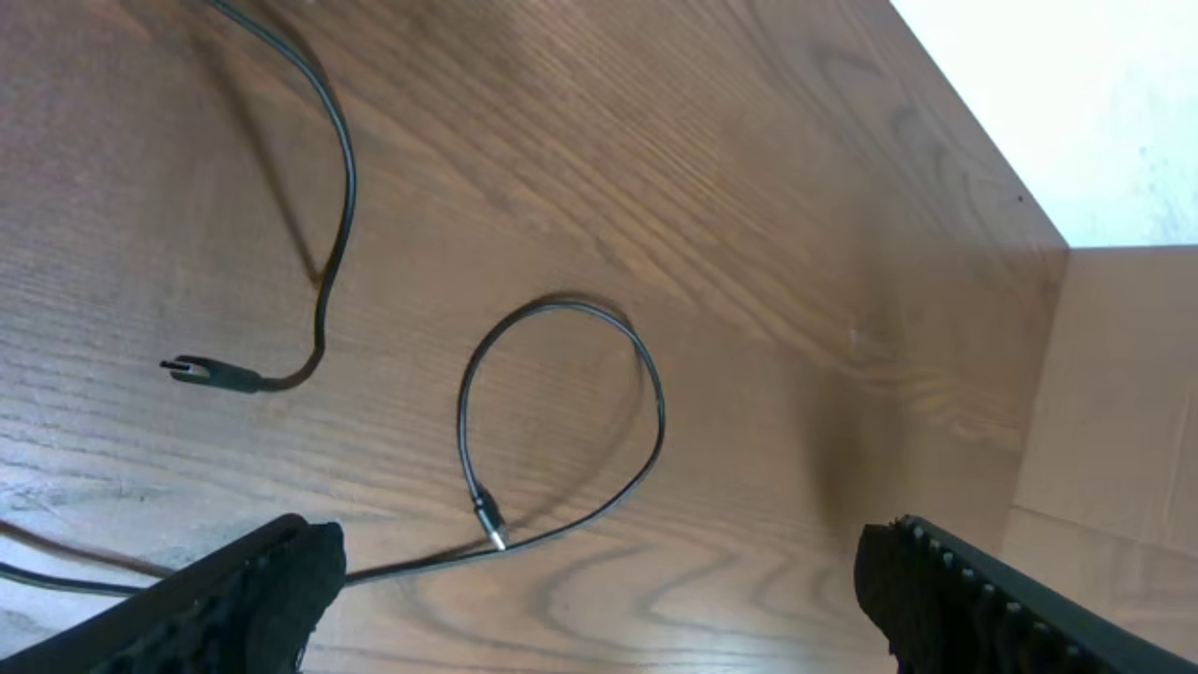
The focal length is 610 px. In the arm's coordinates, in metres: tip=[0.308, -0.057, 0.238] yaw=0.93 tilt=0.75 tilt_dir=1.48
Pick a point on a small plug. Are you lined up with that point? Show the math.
Small plug: pixel (197, 371)
Where the gripper would land if lowered vertically: (278, 367)
Error right in the picture ~ -0.033 m
Error up in the picture ~ 0.000 m
Picture right, in the arm's axes = (cos(yaw), sin(yaw)) = (cos(0.93), sin(0.93)) = (0.598, 0.802)
Picture up, in the arm's axes = (-sin(yaw), cos(yaw)) = (-0.802, 0.598)
Move = error right * picture right + error up * picture up = -0.033 * (0.598, 0.802) + 0.000 * (-0.802, 0.598) = (-0.020, -0.026) m
Target = tip + move = (0.308, -0.057) + (-0.020, -0.026) = (0.288, -0.083) m
Length of the move = sqrt((-0.020)**2 + (-0.026)**2) = 0.033 m
Lined up (within 0.02 m)? 0.033 >= 0.02, so no
